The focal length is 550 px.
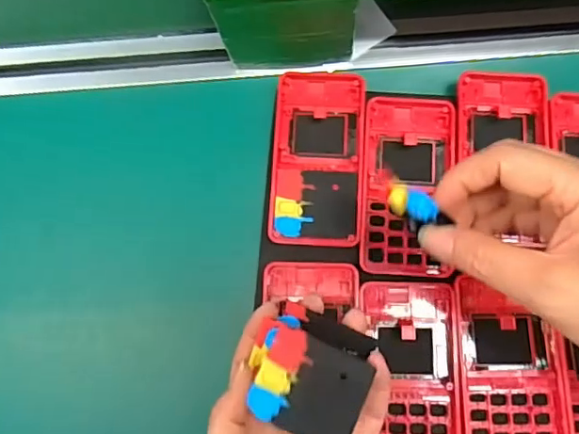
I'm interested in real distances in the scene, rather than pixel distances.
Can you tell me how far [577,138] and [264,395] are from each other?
0.283m

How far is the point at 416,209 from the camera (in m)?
0.255

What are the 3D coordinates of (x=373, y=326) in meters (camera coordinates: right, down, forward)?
(0.055, 0.070, 0.363)

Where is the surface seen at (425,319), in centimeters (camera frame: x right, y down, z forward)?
(8.9, 6.6, 36.2)

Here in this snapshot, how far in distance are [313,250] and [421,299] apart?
0.078 meters

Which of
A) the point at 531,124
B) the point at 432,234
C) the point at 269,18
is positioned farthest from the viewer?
the point at 531,124

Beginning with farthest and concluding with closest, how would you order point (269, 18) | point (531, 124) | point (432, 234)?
point (531, 124) > point (269, 18) > point (432, 234)

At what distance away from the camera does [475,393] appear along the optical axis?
0.352 meters

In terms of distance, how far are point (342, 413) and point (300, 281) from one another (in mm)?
109

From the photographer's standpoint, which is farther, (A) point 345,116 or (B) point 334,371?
(A) point 345,116

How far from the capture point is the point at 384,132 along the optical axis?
1.267ft

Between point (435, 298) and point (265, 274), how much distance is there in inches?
4.41

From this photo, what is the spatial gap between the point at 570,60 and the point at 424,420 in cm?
30.2

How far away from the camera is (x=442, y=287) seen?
0.360m

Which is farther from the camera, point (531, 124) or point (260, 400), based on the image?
point (531, 124)

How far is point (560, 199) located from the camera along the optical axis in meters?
0.227

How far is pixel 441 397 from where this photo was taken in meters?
0.355

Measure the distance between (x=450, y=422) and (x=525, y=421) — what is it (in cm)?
4.8

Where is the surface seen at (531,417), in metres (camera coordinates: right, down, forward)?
(0.151, 0.124, 0.348)

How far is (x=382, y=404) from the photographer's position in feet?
0.981

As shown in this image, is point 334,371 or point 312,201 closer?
point 334,371

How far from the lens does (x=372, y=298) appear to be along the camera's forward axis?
0.364 m

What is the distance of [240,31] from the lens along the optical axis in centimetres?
36.3
